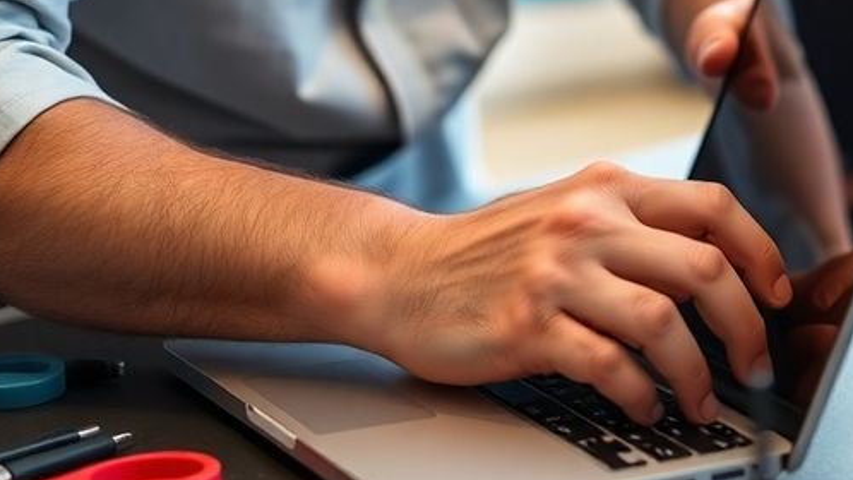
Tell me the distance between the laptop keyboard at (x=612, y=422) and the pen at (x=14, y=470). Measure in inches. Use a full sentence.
The laptop keyboard at (x=612, y=422) and the pen at (x=14, y=470) are 9.4 inches apart.
